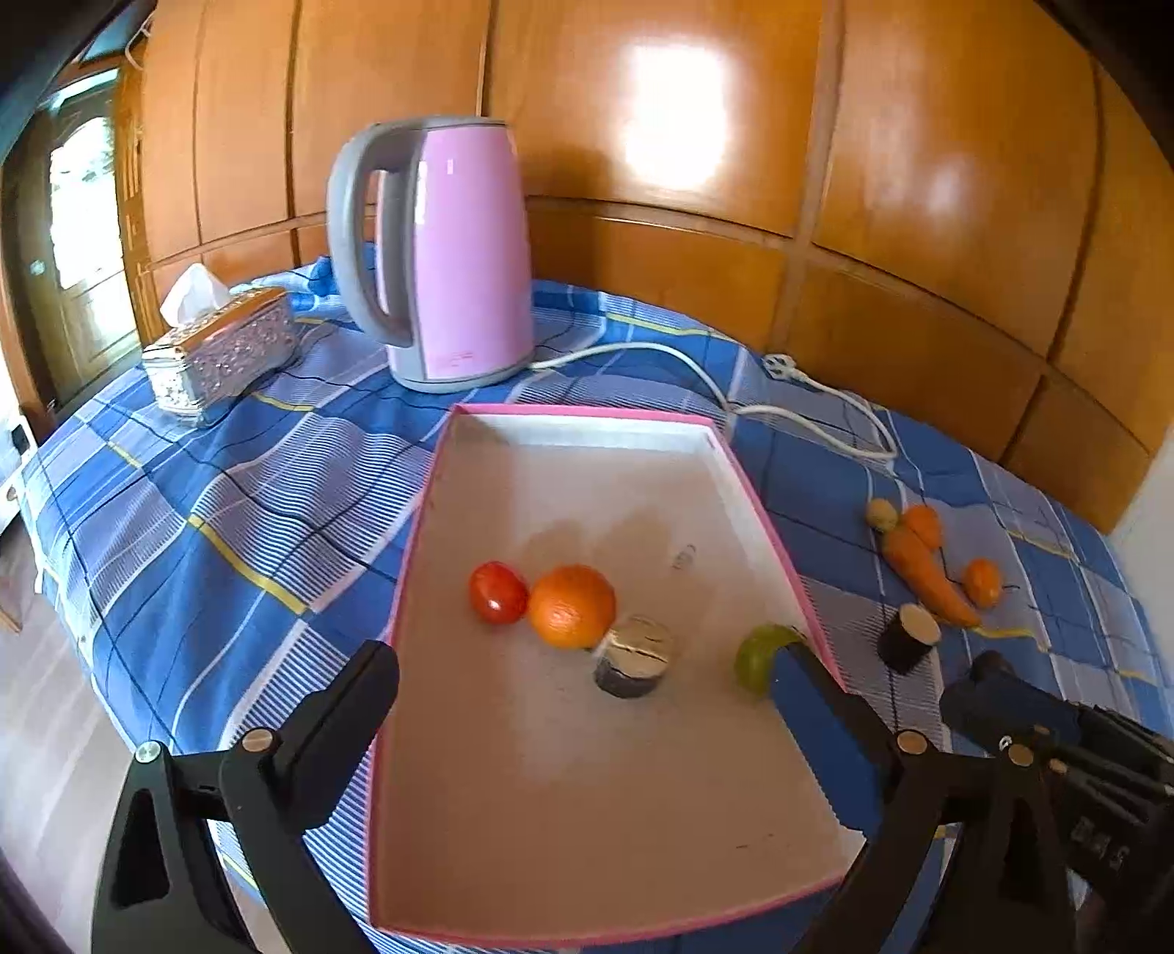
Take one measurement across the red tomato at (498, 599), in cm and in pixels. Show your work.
Physical size ≈ 2.8 cm
Endpoints: (498, 562), (498, 624)
Size in pixels = 624 - 562 = 62 px
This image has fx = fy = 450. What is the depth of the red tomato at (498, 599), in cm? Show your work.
Depth = focal length × physical size / size in pixels = 450 × 2.8 / 62 = 20.3 cm
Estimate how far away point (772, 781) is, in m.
0.157
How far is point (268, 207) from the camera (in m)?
0.503
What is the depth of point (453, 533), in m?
0.243
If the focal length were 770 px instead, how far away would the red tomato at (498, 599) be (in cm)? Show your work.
Depth = focal length × physical size / size in pixels = 770 × 2.8 / 62 = 34.8 cm
